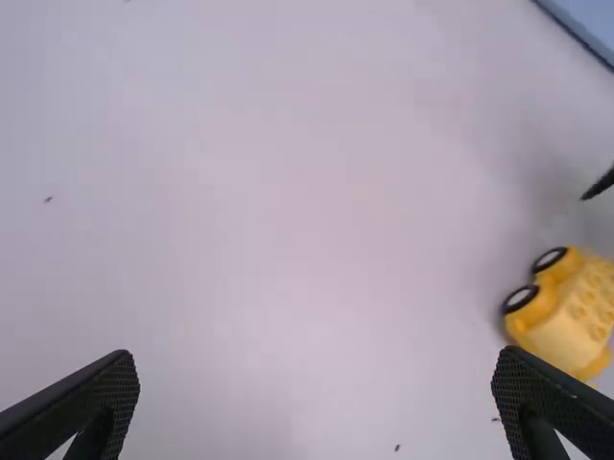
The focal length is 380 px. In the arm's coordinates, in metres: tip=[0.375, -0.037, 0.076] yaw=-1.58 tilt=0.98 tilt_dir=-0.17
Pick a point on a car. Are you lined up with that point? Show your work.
Car: pixel (571, 310)
Where the gripper would land, going straight down: (265, 405)
Gap right in the picture ≈ 0.178 m
Gap up in the picture ≈ 0.051 m
Picture right, in the arm's axes = (cos(yaw), sin(yaw)) = (cos(-1.58), sin(-1.58)) = (-0.009, -1.000)
Picture up, in the arm's axes = (-sin(yaw), cos(yaw)) = (1.000, -0.009)
Move = gap right × picture right + gap up × picture up = 0.178 × (-0.009, -1.000) + 0.051 × (1.000, -0.009) = (0.049, -0.178) m
Goal = tip + move = (0.375, -0.037) + (0.049, -0.178) = (0.424, -0.215) m
Distance to move = √(0.049² + (-0.178)²) = 0.185 m
Lined up (within 0.02 m)? 0.185 ≥ 0.02, so no
